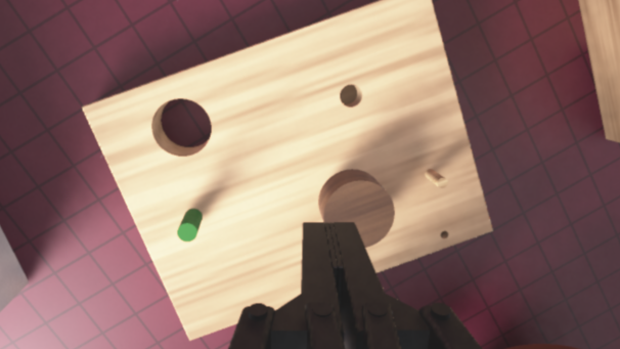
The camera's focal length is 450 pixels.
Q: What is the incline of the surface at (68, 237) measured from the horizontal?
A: Roughly 0°.
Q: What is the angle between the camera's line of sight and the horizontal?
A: Roughly 73°.
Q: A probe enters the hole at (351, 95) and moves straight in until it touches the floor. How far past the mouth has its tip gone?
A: Roughly 11 millimetres.
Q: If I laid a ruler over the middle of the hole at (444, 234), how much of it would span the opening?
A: Roughly 4 millimetres.
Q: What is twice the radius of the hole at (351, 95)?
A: Roughly 11 millimetres.
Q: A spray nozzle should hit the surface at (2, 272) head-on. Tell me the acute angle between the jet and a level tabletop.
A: Roughly 0°.
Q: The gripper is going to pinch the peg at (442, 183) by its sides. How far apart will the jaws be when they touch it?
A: Roughly 5 millimetres.
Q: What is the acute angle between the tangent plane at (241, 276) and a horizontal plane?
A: Roughly 0°.
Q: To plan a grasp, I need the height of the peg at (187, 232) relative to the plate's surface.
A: Roughly 18 millimetres.
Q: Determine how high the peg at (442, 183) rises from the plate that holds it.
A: Roughly 15 millimetres.
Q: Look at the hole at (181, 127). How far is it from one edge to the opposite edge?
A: Roughly 26 millimetres.
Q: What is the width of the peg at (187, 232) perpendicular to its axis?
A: Roughly 9 millimetres.
